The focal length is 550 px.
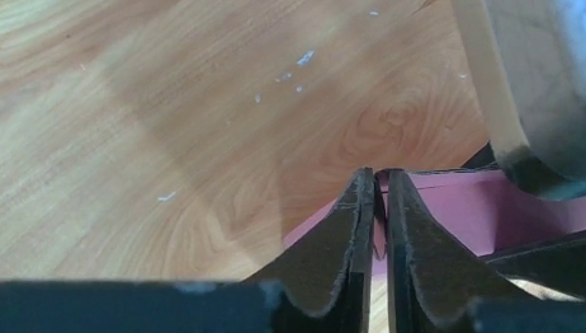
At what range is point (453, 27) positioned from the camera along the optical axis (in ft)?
0.817

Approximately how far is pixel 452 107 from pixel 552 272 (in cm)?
12.9

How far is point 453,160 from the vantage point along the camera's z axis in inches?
10.07

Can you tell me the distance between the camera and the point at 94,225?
22.2 cm

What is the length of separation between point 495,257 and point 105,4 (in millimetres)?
166

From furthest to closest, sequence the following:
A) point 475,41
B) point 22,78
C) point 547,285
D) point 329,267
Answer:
point 22,78, point 547,285, point 329,267, point 475,41

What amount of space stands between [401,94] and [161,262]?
12.3 cm

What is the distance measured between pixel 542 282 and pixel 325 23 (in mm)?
141

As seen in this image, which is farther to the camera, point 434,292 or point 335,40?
point 335,40

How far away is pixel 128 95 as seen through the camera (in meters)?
0.220

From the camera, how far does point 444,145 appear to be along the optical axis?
0.832 ft

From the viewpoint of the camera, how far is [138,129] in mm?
222

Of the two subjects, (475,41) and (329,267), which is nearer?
(475,41)

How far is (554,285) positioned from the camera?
0.137 m

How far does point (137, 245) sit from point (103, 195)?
0.92 inches

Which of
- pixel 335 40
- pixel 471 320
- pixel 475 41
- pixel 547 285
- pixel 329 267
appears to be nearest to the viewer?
pixel 471 320

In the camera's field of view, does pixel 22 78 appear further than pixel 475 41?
Yes

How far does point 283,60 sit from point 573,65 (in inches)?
7.88

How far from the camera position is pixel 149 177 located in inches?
8.83

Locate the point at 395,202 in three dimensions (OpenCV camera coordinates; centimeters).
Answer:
(2.2, 0.8, 11.8)

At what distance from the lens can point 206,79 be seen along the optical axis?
0.740 feet

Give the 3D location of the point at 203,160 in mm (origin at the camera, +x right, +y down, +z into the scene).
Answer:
(-35, -3, 228)

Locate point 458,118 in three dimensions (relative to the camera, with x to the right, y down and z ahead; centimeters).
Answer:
(7.9, -2.3, 25.4)
